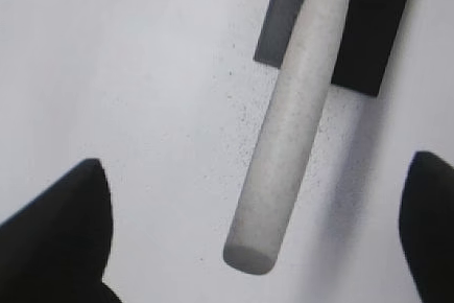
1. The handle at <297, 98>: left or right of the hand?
right
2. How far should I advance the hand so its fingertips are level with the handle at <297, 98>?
approx. 5.4 centimeters
